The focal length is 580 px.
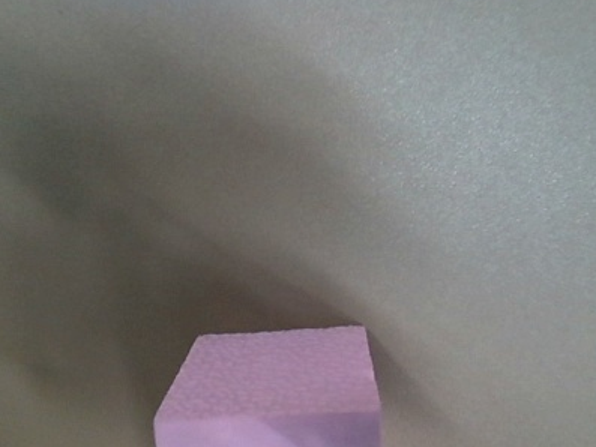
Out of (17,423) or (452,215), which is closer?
(452,215)

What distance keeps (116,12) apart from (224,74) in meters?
0.039

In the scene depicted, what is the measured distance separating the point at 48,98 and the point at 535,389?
0.192 meters

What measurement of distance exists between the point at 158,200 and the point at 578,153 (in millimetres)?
136

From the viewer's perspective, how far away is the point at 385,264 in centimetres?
19.5

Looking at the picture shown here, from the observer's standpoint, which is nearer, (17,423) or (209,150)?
(209,150)

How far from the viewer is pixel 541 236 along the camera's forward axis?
0.191 meters

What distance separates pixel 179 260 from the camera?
7.78 inches

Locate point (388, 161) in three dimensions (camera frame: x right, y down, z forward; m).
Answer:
(0.029, -0.020, 0.188)

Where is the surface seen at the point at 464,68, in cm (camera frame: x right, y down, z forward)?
(5.1, -4.7, 18.2)

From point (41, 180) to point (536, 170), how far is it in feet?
0.533

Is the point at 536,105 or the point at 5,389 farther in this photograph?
the point at 5,389

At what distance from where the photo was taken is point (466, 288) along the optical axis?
0.640 ft

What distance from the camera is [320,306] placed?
199mm

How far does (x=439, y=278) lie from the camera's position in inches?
7.67

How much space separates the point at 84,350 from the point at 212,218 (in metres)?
0.069

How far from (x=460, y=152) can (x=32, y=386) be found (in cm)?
17.3

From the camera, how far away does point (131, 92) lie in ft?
0.616

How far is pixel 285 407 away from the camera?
14.2 cm

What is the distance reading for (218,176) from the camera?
0.192 m

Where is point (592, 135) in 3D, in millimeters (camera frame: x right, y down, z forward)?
(91, -27, 184)
